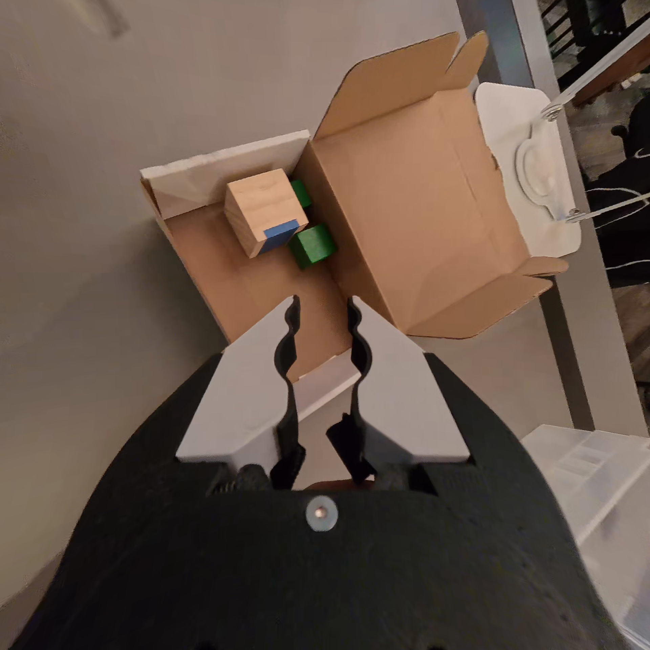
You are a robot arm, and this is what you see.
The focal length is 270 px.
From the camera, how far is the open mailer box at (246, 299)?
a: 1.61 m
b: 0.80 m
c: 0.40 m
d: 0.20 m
d: 0.20 m
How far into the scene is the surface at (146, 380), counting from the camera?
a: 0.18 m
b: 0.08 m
a: 0.18 m
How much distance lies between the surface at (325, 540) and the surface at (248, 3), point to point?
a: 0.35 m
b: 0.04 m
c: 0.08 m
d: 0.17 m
a: 0.35 m
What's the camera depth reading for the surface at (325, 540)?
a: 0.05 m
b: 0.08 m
a: 0.05 m
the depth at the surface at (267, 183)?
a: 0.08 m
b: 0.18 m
b: 0.18 m
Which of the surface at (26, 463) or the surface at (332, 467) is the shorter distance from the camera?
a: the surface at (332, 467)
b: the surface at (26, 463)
b: the surface at (26, 463)
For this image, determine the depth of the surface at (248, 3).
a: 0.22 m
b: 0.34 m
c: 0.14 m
a: 0.22 m
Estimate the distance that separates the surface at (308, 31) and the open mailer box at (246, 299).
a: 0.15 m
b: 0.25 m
b: 0.25 m
